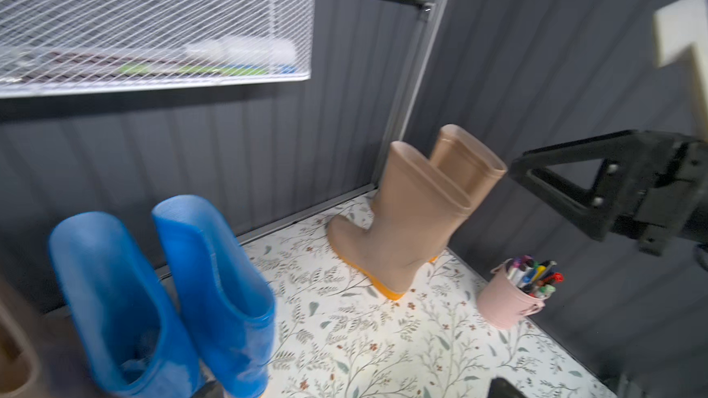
> Of the beige boot located at (x=425, y=205) and the bright blue rubber rain boot located at (x=217, y=310), is the bright blue rubber rain boot located at (x=217, y=310) the one that isn't nearer the camera?
no
> With scissors working up from the picture's bottom, which of the beige boot located at (x=425, y=205) or the bright blue rubber rain boot located at (x=217, y=310) do they reach first?
the bright blue rubber rain boot
> If some code reports x(the bright blue rubber rain boot located at (x=217, y=310)) > x(the beige boot located at (x=425, y=205)) for this photo, which way across the image, right or left, does its x-axis run?
left
> If the beige boot located at (x=425, y=205) were nudged slightly to the left in the image, would the gap between it and the bright blue rubber rain boot located at (x=217, y=310) in the photo shrink?
yes
